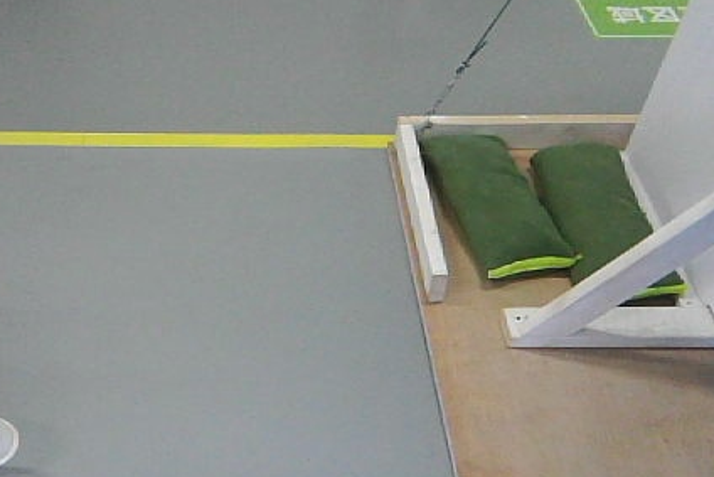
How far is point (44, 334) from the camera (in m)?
1.699
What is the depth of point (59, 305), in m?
1.758
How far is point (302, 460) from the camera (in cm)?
150.0
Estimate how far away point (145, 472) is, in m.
1.497
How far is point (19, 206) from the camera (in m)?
1.983
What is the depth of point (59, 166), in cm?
204.1
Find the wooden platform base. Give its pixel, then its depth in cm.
(596, 472), 146.9 cm
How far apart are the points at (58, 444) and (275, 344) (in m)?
0.473
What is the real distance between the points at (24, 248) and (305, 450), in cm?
80.6
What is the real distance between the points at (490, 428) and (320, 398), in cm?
31.8
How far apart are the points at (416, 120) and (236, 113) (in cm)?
47.6
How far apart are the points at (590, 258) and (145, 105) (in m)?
1.180
